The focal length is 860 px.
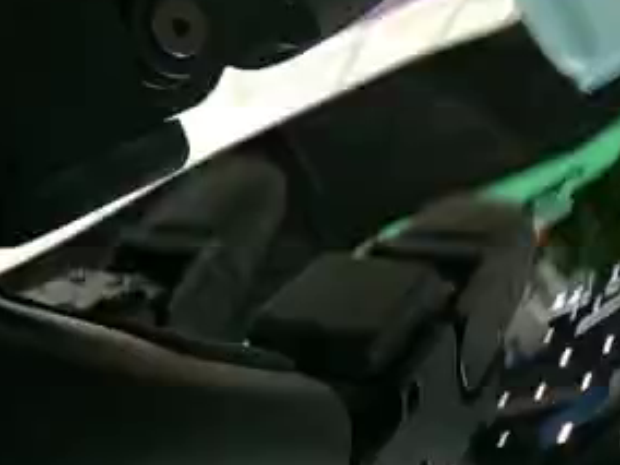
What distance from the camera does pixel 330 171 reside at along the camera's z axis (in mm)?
935

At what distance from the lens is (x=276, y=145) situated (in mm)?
919

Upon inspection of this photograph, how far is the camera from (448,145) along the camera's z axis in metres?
0.976

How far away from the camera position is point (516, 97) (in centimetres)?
100.4

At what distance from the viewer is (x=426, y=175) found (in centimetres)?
96.6

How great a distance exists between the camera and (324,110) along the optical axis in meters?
0.942

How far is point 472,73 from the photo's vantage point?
995 millimetres

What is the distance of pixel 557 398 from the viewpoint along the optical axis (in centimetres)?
527.7
